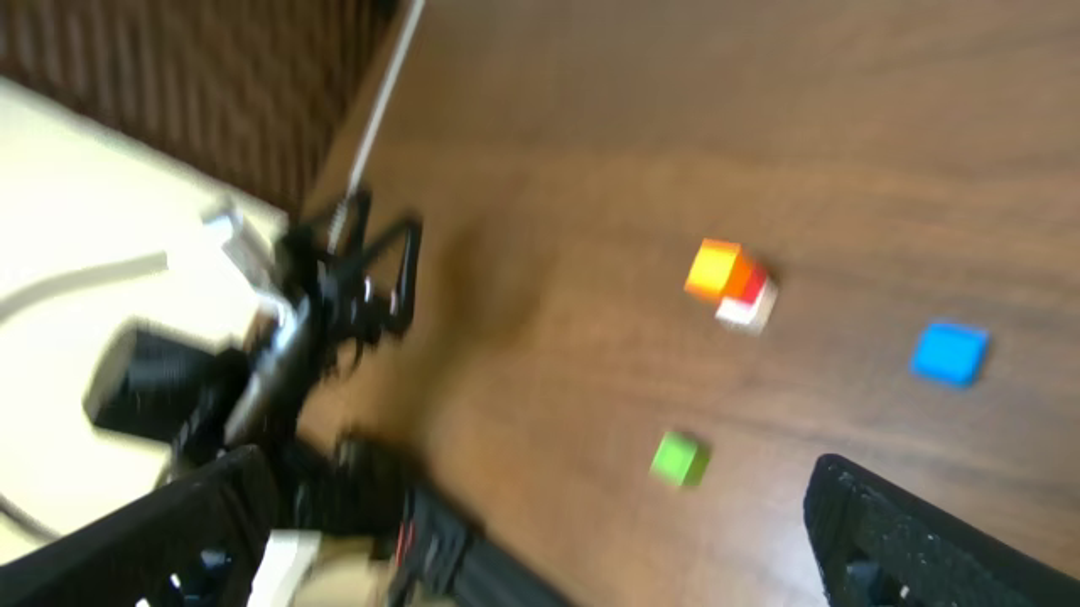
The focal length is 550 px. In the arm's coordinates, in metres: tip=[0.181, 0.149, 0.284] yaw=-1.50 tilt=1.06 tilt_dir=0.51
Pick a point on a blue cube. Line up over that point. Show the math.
Blue cube: at (947, 361)
Spot straight below the gripper: (853, 537)
Error right in the image ≈ 0.065 m
Error up in the image ≈ 0.086 m
Image right, in the arm's axes = (cos(yaw), sin(yaw)) = (cos(-1.50), sin(-1.50)) = (0.071, -0.997)
Image up, in the arm's axes = (-sin(yaw), cos(yaw)) = (0.997, 0.071)
Move = error right * image right + error up * image up = 0.065 * (0.071, -0.997) + 0.086 * (0.997, 0.071) = (0.090, -0.059) m
New position = tip + move = (0.181, 0.149) + (0.090, -0.059) = (0.271, 0.090) m
Length of the move = sqrt(0.090^2 + (-0.059)^2) = 0.108 m
Already lined up (within 0.02 m)? 0.108 >= 0.02, so no
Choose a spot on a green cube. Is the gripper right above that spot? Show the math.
Green cube: at (680, 461)
Spot straight below the gripper: (853, 537)
Error right in the image ≈ -0.095 m
Error up in the image ≈ 0.047 m
Image right, in the arm's axes = (cos(yaw), sin(yaw)) = (cos(-1.50), sin(-1.50)) = (0.071, -0.997)
Image up, in the arm's axes = (-sin(yaw), cos(yaw)) = (0.997, 0.071)
Move = error right * image right + error up * image up = -0.095 * (0.071, -0.997) + 0.047 * (0.997, 0.071) = (0.040, 0.098) m
New position = tip + move = (0.181, 0.149) + (0.040, 0.098) = (0.221, 0.247) m
Length of the move = sqrt(0.040^2 + 0.098^2) = 0.106 m
Lined up (within 0.02 m)? 0.106 >= 0.02, so no
